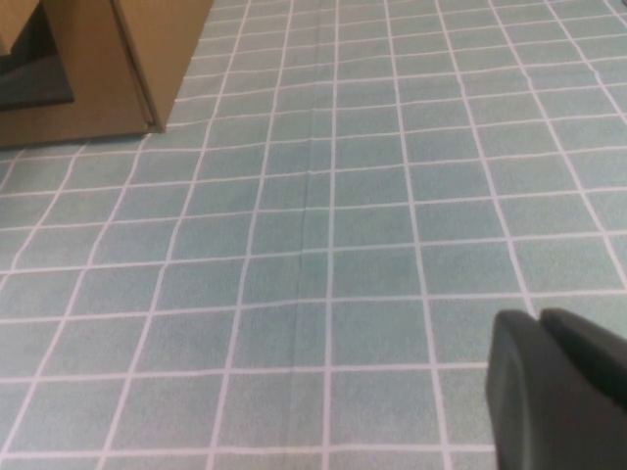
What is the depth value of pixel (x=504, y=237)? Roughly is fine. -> 32 cm.
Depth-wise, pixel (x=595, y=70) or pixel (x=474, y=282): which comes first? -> Pixel (x=474, y=282).
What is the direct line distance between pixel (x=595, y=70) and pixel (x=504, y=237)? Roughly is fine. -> 20 cm.
